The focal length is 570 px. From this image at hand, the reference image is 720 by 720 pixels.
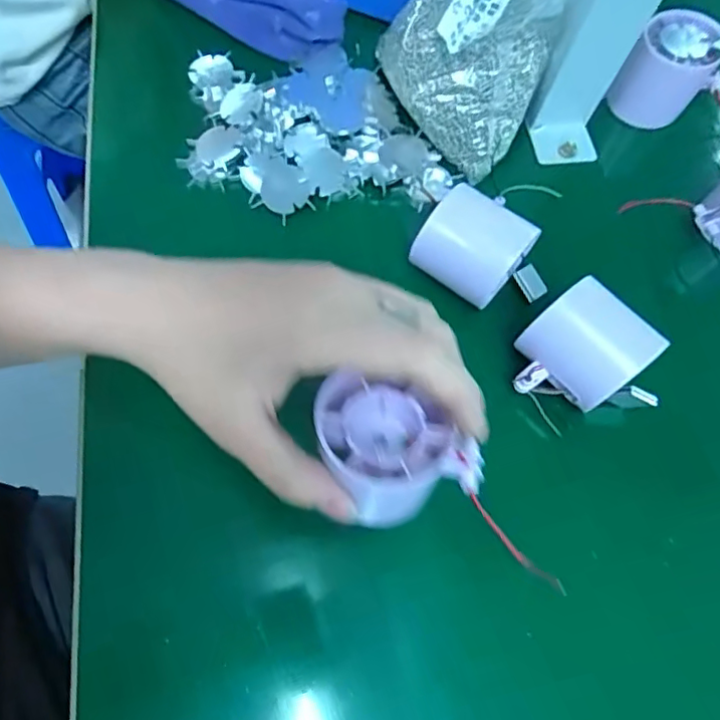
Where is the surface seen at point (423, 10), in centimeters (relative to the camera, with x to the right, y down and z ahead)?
(3.4, -22.0, 37.8)

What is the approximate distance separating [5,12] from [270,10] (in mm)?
352

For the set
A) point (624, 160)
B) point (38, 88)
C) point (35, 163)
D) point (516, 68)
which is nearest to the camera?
point (516, 68)

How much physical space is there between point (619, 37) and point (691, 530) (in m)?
0.296

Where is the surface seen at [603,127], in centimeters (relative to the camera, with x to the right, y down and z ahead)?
(18.5, -18.5, 49.7)

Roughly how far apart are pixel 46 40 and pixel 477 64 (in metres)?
0.498

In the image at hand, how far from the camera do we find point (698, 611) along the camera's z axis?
0.327m

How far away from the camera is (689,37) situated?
1.445ft

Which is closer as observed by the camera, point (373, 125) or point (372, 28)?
point (373, 125)

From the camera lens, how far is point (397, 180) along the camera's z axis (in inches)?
15.35

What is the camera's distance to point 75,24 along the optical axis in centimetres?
58.5

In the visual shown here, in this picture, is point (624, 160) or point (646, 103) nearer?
point (646, 103)

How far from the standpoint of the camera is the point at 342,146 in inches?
15.59

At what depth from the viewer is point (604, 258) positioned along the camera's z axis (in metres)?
0.490

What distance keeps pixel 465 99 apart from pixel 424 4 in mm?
67

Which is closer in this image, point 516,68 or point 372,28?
point 516,68

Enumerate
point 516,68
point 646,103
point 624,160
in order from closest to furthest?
point 516,68, point 646,103, point 624,160

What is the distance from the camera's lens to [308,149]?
39.4 centimetres

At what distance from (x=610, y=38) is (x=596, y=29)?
1.3 centimetres

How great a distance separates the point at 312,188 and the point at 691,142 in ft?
1.013

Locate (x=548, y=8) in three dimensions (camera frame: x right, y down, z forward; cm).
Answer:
(10.0, -19.7, 34.9)

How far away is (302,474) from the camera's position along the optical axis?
0.218m

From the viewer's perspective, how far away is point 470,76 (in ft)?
1.217
